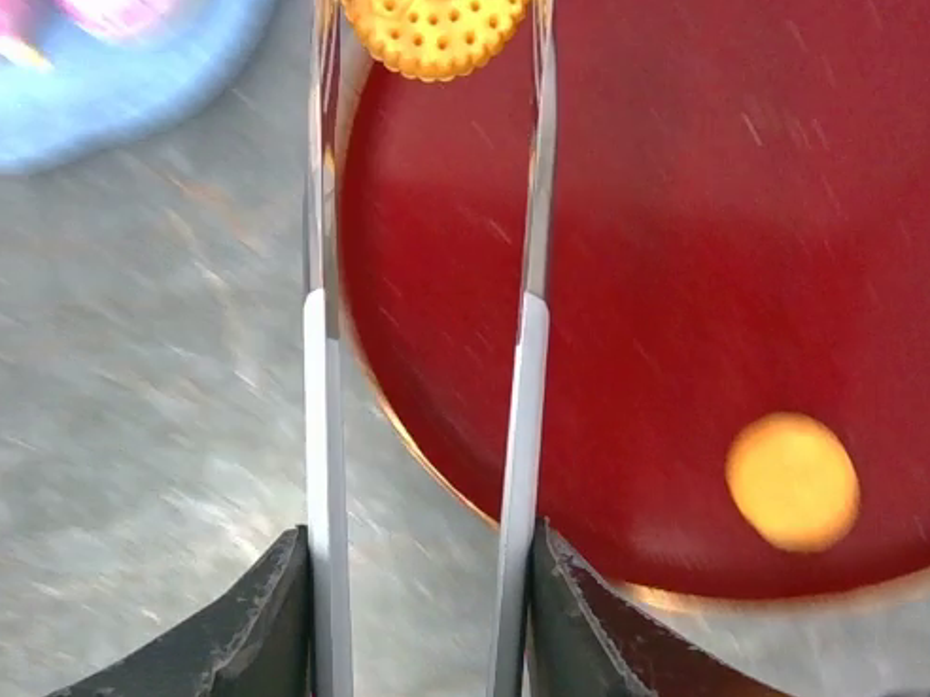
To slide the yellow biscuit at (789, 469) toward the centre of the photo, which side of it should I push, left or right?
right
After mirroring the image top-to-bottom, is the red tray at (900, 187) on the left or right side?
right
